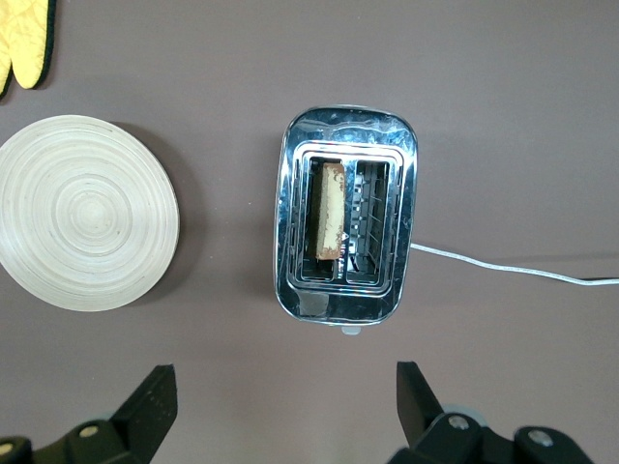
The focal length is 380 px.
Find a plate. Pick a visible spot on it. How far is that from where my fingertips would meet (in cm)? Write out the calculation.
Where the fingertips would meet: pixel (287, 369), depth: about 16.4 cm
Plate: pixel (89, 215), depth: about 59.6 cm
Ahead = object depth - fingertip depth = 59.6 - 16.4 = 43.2 cm
Right of the fingertips: about -34.6 cm
Down from the fingertips: about -8.9 cm
Distance = sqrt(ahead^2 + right^2 + down^2) = sqrt(43.2^2 + (-34.6)^2 + (-8.9)^2) = 56.1 cm
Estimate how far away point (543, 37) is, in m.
0.55
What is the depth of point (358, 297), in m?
0.43
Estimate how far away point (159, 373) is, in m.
0.14
